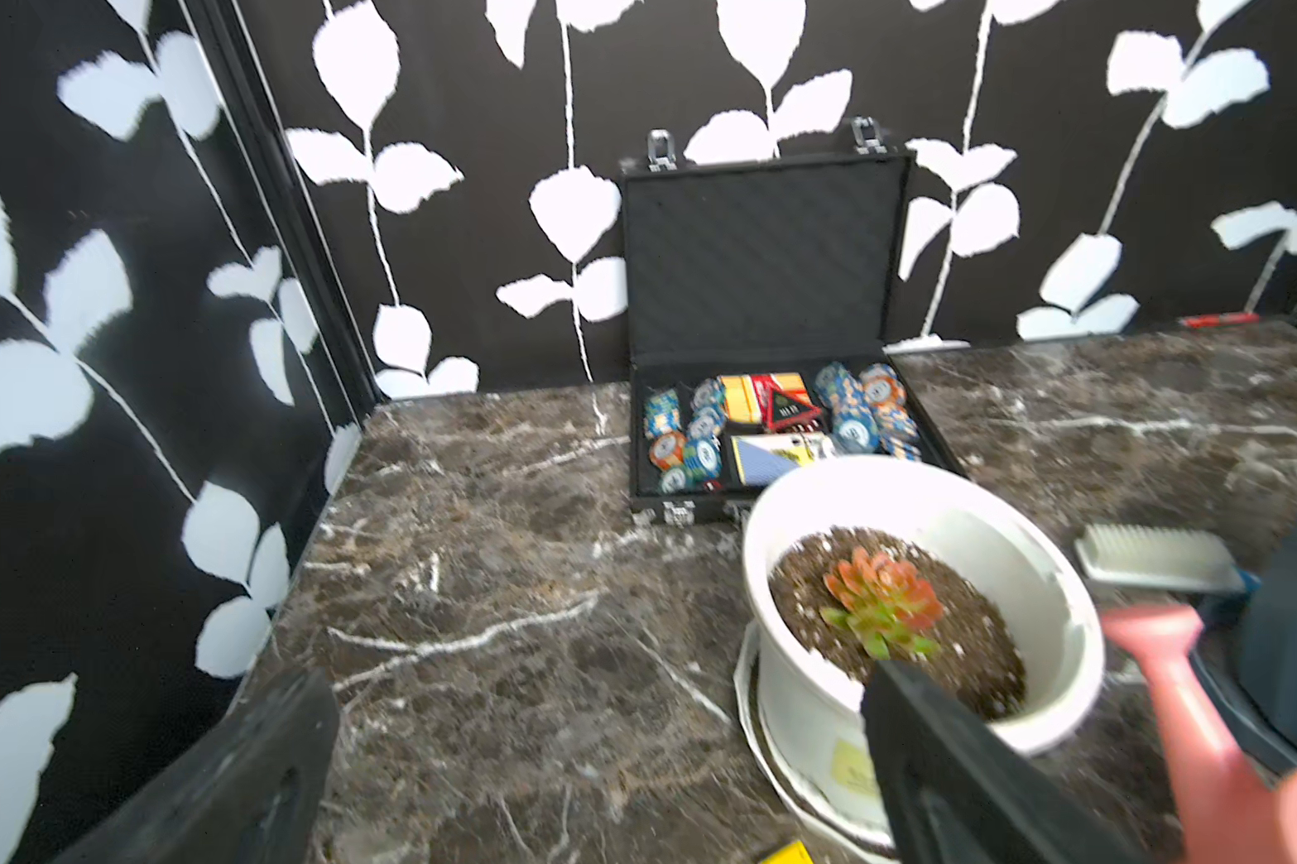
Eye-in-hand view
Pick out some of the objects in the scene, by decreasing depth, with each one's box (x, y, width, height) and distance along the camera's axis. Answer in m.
black poker chip case: [622, 119, 339, 407]; 0.602 m
yellow object: [721, 376, 40, 48]; 0.592 m
poker chip: [859, 364, 46, 46]; 0.578 m
poker chip: [687, 407, 39, 33]; 0.569 m
poker chip: [649, 432, 36, 38]; 0.546 m
poker chip: [874, 408, 45, 34]; 0.534 m
poker chip: [833, 416, 41, 38]; 0.533 m
poker chip: [682, 439, 39, 43]; 0.528 m
brush: [1075, 525, 170, 68]; 0.402 m
succulent plant: [821, 548, 124, 111]; 0.312 m
yellow object: [831, 739, 49, 59]; 0.292 m
white flower pot: [743, 456, 361, 372]; 0.286 m

